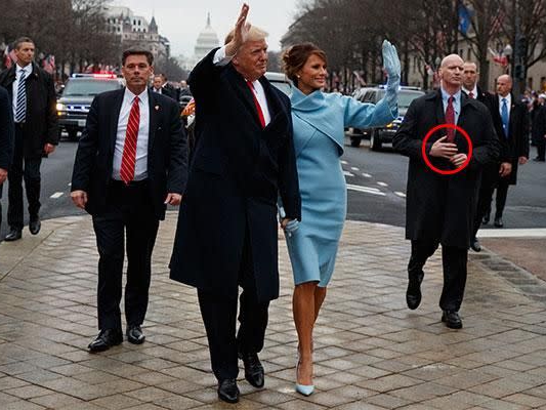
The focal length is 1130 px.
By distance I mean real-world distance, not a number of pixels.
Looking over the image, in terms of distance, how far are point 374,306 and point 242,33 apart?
11.4 feet

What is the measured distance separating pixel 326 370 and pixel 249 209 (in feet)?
4.12

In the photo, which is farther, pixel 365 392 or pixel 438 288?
pixel 438 288

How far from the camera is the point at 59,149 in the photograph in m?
28.5

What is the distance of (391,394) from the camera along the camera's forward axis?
6.03 meters

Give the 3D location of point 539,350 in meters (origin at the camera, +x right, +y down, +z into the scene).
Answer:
(1.70, 0.92, 7.21)

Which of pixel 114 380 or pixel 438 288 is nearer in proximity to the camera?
pixel 114 380

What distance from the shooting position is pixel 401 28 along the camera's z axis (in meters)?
55.5

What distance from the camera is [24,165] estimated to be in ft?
40.0

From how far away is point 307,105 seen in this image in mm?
6300

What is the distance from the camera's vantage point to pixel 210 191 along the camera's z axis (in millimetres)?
5807

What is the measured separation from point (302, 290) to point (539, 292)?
3.74 metres

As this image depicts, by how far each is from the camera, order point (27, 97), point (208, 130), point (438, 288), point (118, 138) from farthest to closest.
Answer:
1. point (27, 97)
2. point (438, 288)
3. point (118, 138)
4. point (208, 130)

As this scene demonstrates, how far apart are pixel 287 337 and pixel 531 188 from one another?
45.2ft

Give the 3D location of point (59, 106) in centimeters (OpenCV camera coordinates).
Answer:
(-603, -280, 3210)

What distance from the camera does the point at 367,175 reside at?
73.1ft

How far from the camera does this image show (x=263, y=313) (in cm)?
620

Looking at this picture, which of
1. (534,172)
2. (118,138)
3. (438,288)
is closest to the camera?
(118,138)

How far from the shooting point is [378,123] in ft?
21.3

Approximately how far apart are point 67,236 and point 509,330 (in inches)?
222

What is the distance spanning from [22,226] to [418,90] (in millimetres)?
23830

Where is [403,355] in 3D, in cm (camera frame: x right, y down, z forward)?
(80, 92, 694)
